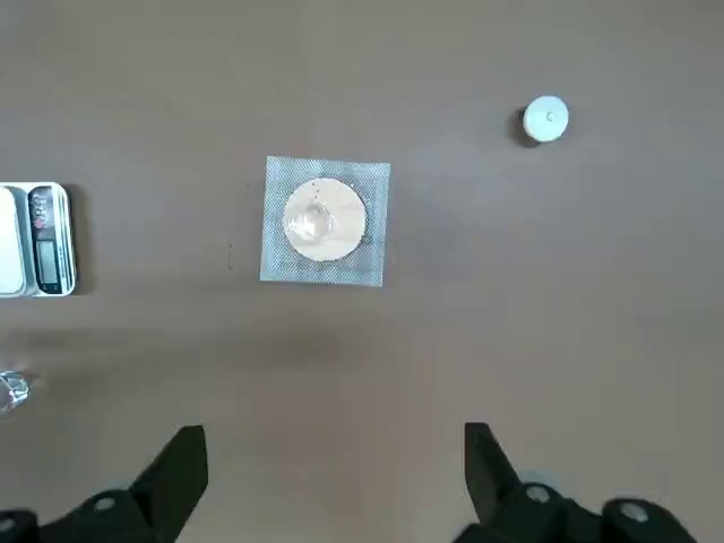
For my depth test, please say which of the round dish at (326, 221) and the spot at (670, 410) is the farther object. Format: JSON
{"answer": "spot at (670, 410)"}
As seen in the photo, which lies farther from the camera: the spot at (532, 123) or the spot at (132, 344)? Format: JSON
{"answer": "spot at (132, 344)"}
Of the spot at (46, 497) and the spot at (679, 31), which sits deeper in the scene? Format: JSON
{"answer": "spot at (46, 497)"}
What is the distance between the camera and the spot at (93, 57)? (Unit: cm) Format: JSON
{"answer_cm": 55.6}
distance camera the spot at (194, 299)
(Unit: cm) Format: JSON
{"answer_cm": 58.9}
